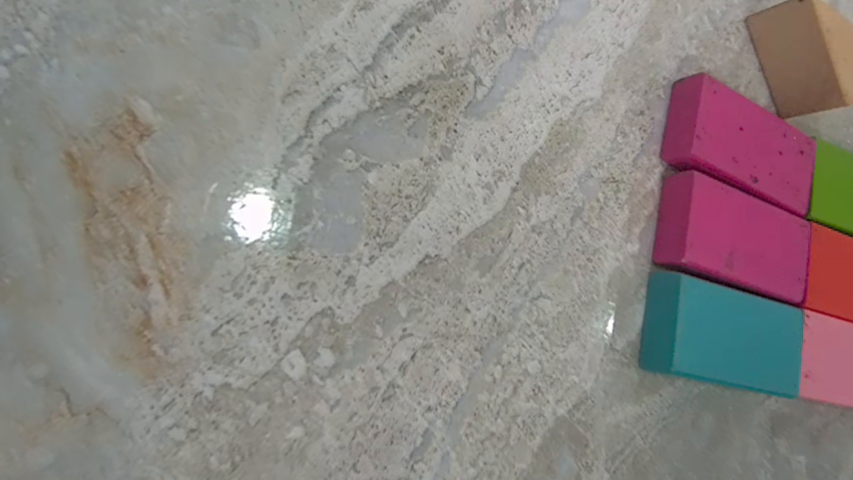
Q1. How far should the jaws open to grab the pink brick @ (728, 137)? Use mm. Format: JSON
A1. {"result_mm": 30}

Q2. What is the distance between the camera and the teal brick @ (721, 336)? Use mm. Format: JSON
A2. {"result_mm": 216}

